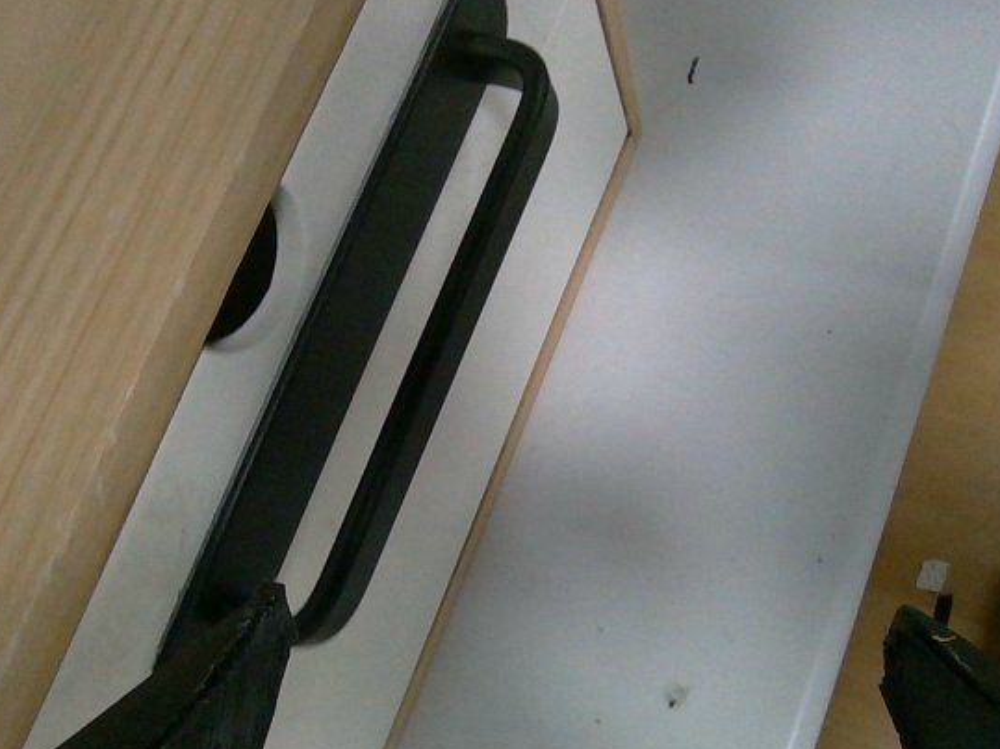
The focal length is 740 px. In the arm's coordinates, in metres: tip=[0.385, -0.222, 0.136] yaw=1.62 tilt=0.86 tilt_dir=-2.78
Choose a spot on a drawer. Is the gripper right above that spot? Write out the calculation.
Drawer: at (158, 545)
Where the gripper would land: (697, 640)
Gap right in the picture ≈ -0.098 m
Gap up in the picture ≈ 0.014 m
Picture right, in the arm's axes = (cos(yaw), sin(yaw)) = (cos(1.62), sin(1.62)) = (-0.049, 0.999)
Picture up, in the arm's axes = (-sin(yaw), cos(yaw)) = (-0.999, -0.049)
Move = gap right × picture right + gap up × picture up = -0.098 × (-0.049, 0.999) + 0.014 × (-0.999, -0.049) = (-0.009, -0.099) m
Goal = tip + move = (0.385, -0.222) + (-0.009, -0.099) = (0.376, -0.321) m
Length of the move = √((-0.009)² + (-0.099)²) = 0.099 m
Lined up (within 0.02 m)? 0.099 ≥ 0.02, so no
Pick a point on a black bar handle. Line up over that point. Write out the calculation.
Black bar handle: at (466, 293)
Where the gripper would land: (697, 640)
Gap right in the picture ≈ -0.038 m
Gap up in the picture ≈ 0.078 m
Picture right, in the arm's axes = (cos(yaw), sin(yaw)) = (cos(1.62), sin(1.62)) = (-0.049, 0.999)
Picture up, in the arm's axes = (-sin(yaw), cos(yaw)) = (-0.999, -0.049)
Move = gap right × picture right + gap up × picture up = -0.038 × (-0.049, 0.999) + 0.078 × (-0.999, -0.049) = (-0.076, -0.042) m
Goal = tip + move = (0.385, -0.222) + (-0.076, -0.042) = (0.309, -0.264) m
Length of the move = √((-0.076)² + (-0.042)²) = 0.087 m
Already lined up (within 0.02 m)? 0.087 ≥ 0.02, so no
